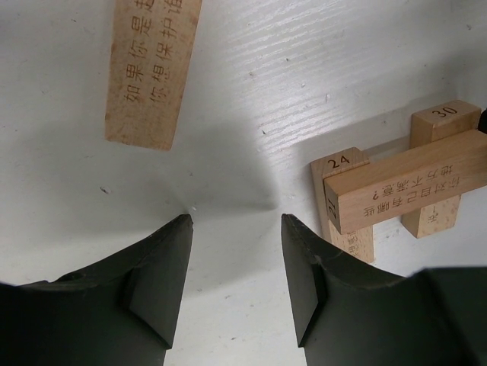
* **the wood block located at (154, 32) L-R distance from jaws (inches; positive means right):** -0.9
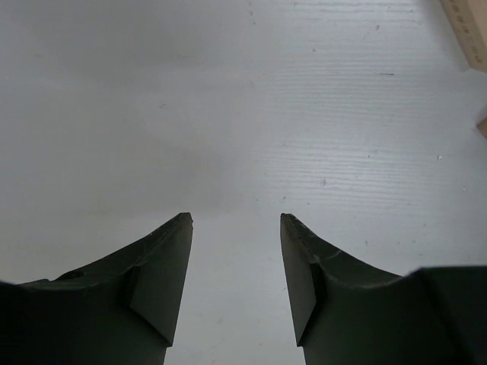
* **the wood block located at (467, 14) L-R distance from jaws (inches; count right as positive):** 5.0
